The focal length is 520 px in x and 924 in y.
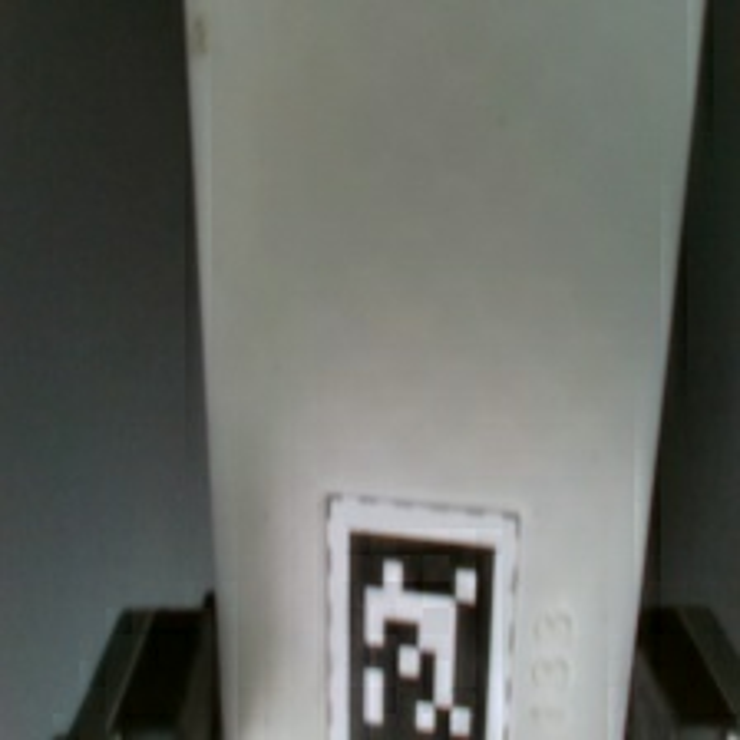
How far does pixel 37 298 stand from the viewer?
0.103 m

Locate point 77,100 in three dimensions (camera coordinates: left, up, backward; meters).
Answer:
(0.055, 0.027, -0.096)

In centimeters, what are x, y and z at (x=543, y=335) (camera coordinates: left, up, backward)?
(-1.9, 0.2, -6.0)

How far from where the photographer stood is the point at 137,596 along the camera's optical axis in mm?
113

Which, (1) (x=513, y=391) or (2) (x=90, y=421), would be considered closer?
(1) (x=513, y=391)

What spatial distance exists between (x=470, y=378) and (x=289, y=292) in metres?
0.022

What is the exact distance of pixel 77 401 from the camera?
0.348 ft

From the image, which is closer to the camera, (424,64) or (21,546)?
(424,64)

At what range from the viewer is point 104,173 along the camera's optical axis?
0.098 meters

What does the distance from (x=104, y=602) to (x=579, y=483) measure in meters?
0.100

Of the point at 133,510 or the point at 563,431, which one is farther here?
the point at 133,510

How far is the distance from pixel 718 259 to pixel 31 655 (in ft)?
0.486

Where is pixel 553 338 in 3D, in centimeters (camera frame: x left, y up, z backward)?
(-2.1, 0.2, -6.0)

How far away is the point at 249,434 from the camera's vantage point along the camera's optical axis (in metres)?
0.064

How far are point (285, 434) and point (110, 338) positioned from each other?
2.25 inches

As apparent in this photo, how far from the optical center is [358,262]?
0.060 meters

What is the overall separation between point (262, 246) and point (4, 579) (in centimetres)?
9.4

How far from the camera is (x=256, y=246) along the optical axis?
0.061 m

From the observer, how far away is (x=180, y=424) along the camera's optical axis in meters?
0.106

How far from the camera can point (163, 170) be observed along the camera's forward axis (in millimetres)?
97

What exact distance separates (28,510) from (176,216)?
5.1 centimetres
